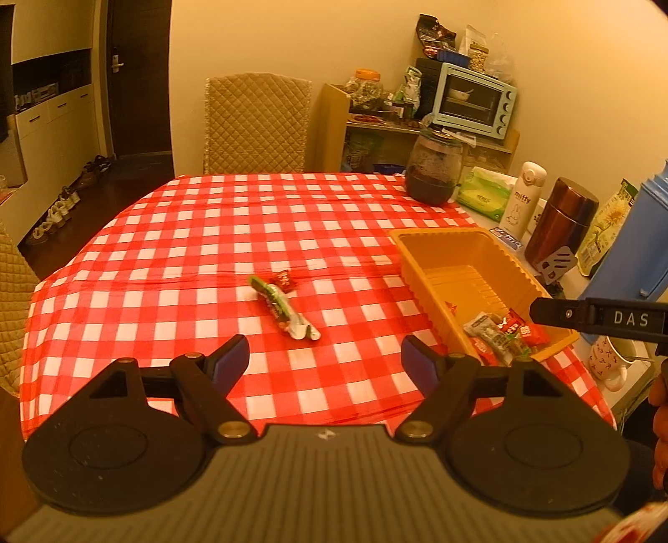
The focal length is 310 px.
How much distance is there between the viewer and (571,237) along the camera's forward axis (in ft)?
1.576

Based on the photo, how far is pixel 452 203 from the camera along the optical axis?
730 millimetres

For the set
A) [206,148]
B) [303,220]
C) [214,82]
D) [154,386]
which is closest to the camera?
[154,386]

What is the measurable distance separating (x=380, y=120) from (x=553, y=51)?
0.907m

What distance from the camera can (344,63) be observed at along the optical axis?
1239 millimetres

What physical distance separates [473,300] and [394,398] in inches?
9.21

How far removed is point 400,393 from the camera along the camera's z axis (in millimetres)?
322

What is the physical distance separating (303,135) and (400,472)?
130.9 cm

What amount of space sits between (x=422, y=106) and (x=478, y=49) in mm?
412

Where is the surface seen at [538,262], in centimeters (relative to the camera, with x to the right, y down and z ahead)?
(45.2, -0.3, 55.1)

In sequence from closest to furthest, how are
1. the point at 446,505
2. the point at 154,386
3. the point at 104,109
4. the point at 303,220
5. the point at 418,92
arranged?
the point at 446,505 < the point at 154,386 < the point at 303,220 < the point at 418,92 < the point at 104,109

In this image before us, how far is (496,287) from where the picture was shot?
1.559 feet

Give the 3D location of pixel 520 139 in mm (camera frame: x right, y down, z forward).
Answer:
(949, -605, 1216)

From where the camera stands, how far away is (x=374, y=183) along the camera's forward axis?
29.62 inches

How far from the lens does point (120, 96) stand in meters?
2.213

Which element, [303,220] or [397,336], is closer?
[397,336]

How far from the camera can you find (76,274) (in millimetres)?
382

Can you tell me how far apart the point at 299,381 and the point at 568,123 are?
4.554ft

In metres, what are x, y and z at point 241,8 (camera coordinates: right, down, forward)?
(-0.368, -1.119, 0.990)

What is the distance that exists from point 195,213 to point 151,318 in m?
0.264

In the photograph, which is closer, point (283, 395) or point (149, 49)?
point (283, 395)

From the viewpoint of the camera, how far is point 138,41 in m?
1.931

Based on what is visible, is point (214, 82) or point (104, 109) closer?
point (214, 82)
